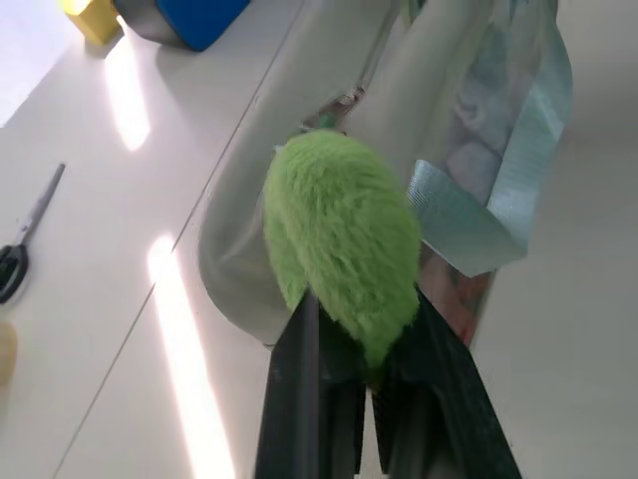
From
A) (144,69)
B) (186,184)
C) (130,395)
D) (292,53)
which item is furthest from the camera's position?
(144,69)

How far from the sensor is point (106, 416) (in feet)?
0.903

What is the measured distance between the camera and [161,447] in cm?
25.3

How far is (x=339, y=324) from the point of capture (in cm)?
6.4

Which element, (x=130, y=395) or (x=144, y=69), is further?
(x=144, y=69)

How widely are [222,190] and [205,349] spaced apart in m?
0.175

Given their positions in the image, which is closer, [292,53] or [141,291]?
[292,53]

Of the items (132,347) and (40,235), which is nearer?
(132,347)

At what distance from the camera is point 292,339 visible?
6.3cm

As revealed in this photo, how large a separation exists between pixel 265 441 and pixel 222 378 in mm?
222

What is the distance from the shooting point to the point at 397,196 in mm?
68

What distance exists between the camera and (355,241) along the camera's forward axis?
2.46 inches

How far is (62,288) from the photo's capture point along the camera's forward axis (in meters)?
0.351

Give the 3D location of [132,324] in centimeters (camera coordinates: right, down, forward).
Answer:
(-14.4, 6.6, 30.3)

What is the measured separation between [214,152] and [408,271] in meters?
0.330

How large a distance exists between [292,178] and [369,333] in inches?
1.17

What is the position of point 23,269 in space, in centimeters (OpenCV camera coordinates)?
(-28.9, 2.9, 38.1)

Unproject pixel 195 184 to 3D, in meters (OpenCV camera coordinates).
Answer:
(-0.110, -0.050, 0.352)

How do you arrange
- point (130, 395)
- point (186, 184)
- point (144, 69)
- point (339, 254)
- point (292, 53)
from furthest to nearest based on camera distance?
point (144, 69)
point (186, 184)
point (130, 395)
point (292, 53)
point (339, 254)

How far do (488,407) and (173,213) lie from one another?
32.5 centimetres

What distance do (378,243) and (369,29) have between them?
12.9 centimetres

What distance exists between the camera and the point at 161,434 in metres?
0.256

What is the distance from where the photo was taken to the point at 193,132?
0.387 meters
